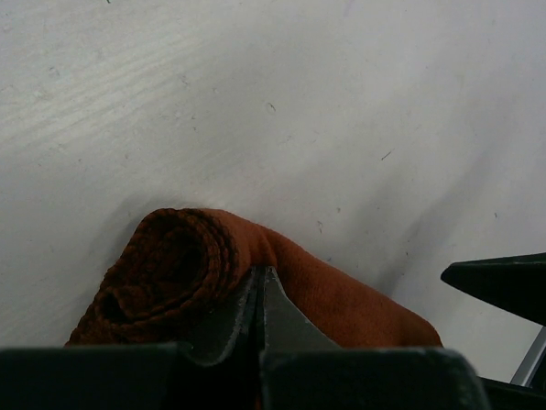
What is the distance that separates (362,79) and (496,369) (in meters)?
0.293

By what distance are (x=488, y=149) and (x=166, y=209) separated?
254mm

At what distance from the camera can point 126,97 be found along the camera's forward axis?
0.440 feet

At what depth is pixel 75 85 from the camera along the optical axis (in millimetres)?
125

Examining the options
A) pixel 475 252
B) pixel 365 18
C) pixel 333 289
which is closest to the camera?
pixel 333 289

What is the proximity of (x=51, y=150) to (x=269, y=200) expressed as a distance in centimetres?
8.9

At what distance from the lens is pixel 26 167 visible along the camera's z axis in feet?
0.392

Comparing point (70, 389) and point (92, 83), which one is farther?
point (92, 83)

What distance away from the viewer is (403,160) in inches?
8.64

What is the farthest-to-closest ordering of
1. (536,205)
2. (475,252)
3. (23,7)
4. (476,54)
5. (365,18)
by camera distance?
(536,205)
(475,252)
(476,54)
(365,18)
(23,7)

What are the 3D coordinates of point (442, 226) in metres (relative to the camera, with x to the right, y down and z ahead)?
(0.119, 0.015, 0.247)

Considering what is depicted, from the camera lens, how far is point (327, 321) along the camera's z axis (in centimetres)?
15.4

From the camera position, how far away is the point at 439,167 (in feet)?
0.785

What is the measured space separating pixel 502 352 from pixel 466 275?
20.6 cm

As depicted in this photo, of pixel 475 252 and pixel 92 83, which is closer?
pixel 92 83

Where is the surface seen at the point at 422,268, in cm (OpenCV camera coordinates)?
(10.2, 4.3, 23.9)

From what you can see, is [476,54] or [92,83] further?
[476,54]

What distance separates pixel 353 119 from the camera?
194 millimetres

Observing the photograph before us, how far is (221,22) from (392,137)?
4.61 inches

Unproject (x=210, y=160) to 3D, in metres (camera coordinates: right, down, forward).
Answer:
(-0.027, -0.019, 0.153)

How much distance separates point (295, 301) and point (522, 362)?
1.065 ft

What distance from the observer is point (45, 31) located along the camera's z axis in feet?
0.393

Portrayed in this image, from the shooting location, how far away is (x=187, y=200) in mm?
149
